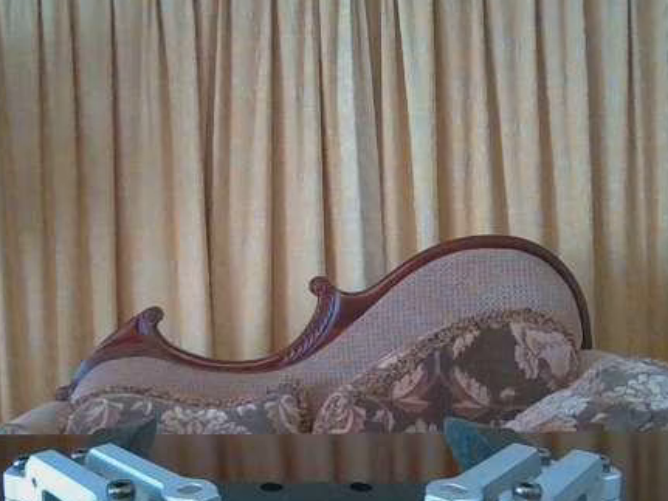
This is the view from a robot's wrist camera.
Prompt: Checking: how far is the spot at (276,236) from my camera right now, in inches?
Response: 98.1in.

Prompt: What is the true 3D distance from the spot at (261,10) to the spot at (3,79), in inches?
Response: 44.9in.

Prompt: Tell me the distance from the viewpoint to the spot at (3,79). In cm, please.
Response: 250.9cm.

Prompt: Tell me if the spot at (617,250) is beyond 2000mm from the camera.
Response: Yes.

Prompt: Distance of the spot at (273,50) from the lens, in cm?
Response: 251.1cm.

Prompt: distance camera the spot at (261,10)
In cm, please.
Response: 251.5cm.

